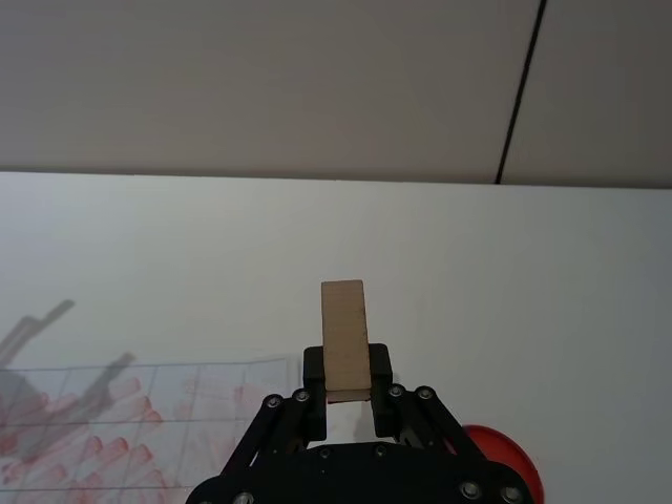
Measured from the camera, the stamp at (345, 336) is 16.5 cm away.
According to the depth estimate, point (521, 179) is 36.2 cm from the camera.
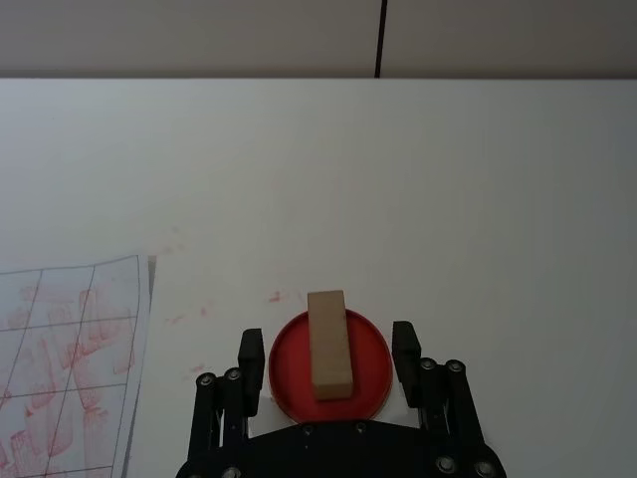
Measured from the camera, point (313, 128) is 30.9 cm away.
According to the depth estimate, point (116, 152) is 30.4 cm from the camera.
